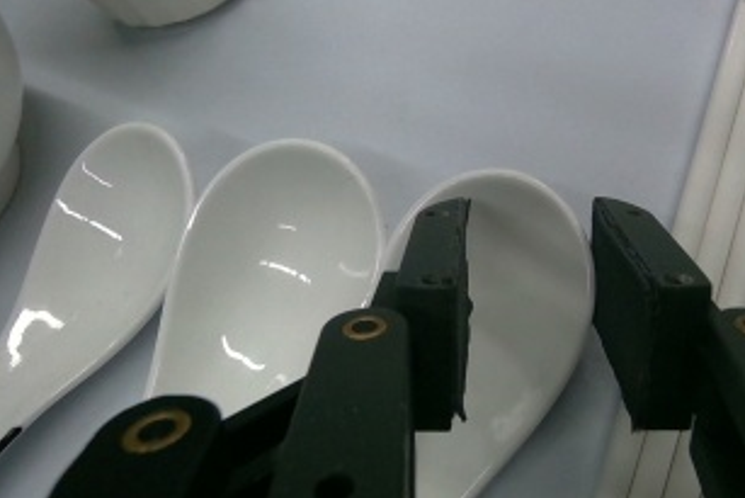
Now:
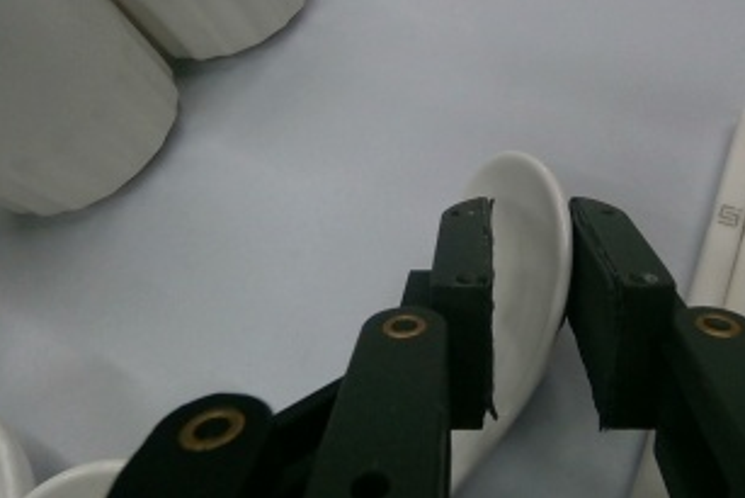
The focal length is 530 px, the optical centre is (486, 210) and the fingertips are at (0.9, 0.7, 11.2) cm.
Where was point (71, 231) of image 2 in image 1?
[176, 43]
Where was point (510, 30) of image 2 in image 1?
out of view
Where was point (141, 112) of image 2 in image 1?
out of view
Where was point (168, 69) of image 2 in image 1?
out of view
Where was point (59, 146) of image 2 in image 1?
out of view
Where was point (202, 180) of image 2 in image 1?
[290, 3]
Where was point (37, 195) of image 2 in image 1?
out of view
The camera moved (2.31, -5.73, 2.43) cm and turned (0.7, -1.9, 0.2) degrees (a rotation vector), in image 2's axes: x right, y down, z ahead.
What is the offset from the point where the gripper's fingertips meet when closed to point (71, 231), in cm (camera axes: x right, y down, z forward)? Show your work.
In image 1: (176, 43)
Lens distortion: small
Corrected for the turn = (176, 43) rotated by (-0.7, 1.9, -0.2) degrees = (200, 54)
Shift in y = 54 - 231 = -177 px
Pixels from centre = 54 - 210 = -156 px
Depth = (focal length × move down - pixels from centre × move ahead) / shift = (530 × (-5.73) - (-156) × 2.43) / (-177) = (-3036.9 - (-379.08)) / (-177) = -2657.82 / (-177) = 15.0 cm
Right of the camera ≈ -11.9 cm
Down from the camera ≈ 0.6 cm
Offset = (right, down, depth) - fingertips = (-11.9, 0.6, 15.0) - (0.9, 0.7, 11.2) = (-12.8, -0.1, 3.8) cm
Between the fingers? no
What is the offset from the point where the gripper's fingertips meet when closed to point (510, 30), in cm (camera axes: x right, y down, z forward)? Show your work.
In image 1: out of view, so can't triangulate
Depth ≈ 16.2 cm
Right of the camera = (x - centre x) × depth / focal length = (510 - 486) × 16.2 / 530 = 0.7 cm
Down from the camera = (y - centre y) × depth / focal length = (30 - 210) × 16.2 / 530 = -5.5 cm
Offset = (right, down, depth) - fingertips = (0.7, -5.5, 16.2) - (0.9, 0.7, 11.2) = (-0.2, -6.2, 5.0) cm
Between the fingers? no
